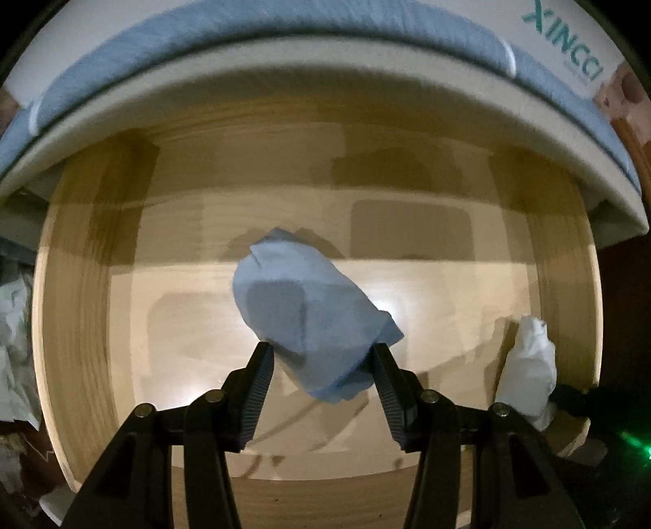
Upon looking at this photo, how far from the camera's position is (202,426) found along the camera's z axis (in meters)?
0.06

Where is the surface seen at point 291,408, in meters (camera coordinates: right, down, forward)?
(-0.019, 0.083, 0.145)

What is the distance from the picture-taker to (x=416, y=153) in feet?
0.59

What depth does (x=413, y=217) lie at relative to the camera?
0.561 feet

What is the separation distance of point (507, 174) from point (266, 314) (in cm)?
26.5

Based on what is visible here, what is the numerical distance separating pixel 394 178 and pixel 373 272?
0.08 meters

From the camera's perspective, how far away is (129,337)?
13.9 cm

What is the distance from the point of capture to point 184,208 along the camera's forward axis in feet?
0.52

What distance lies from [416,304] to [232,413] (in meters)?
0.13

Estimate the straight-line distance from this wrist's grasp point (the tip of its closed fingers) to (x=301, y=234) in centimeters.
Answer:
7.3

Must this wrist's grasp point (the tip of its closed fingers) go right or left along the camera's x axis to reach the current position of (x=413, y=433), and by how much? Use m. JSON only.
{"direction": "right", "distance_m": 0.028}

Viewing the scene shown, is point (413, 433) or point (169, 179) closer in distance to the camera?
point (413, 433)

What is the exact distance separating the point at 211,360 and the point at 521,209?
0.995ft

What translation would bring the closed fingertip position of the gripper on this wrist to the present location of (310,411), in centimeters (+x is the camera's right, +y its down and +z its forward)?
(-0.7, 5.0, 1.5)

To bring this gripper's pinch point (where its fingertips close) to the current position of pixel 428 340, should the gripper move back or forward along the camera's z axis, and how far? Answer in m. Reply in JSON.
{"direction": "forward", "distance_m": 0.028}

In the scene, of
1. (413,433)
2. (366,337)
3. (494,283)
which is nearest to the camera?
(413,433)

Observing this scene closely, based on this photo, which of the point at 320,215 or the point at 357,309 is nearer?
the point at 357,309

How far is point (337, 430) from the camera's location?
0.477 ft

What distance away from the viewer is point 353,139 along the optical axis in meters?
0.18

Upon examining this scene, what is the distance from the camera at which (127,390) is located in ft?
0.43

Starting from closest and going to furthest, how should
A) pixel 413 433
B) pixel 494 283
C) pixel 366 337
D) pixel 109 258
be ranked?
1. pixel 413 433
2. pixel 366 337
3. pixel 109 258
4. pixel 494 283

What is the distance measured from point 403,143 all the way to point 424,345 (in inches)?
6.31

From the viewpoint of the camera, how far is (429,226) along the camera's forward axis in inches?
6.74

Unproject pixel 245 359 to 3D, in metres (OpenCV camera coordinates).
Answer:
(-0.048, 0.050, 0.147)

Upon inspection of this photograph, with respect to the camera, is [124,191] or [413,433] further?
[124,191]

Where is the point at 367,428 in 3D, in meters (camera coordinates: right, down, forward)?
(0.031, 0.101, 0.147)

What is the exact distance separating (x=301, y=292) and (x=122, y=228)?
160mm
